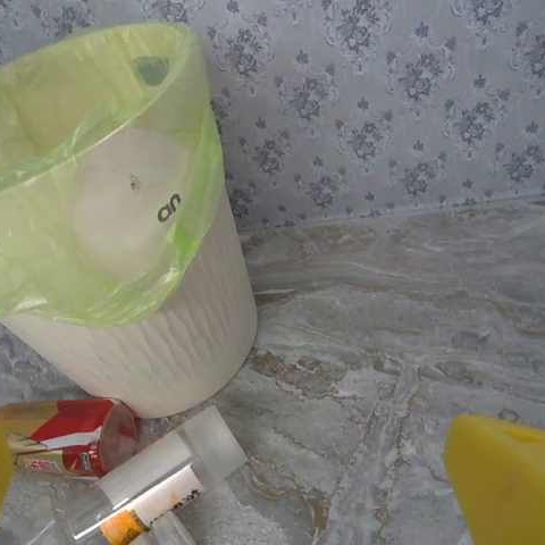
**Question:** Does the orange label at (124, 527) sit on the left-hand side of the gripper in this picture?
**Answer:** yes

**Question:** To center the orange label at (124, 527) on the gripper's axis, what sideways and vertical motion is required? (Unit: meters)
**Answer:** You'd move 0.079 m to the left and 0.261 m down.

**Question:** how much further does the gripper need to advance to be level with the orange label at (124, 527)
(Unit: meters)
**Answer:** 0.161 m from the fingertips.

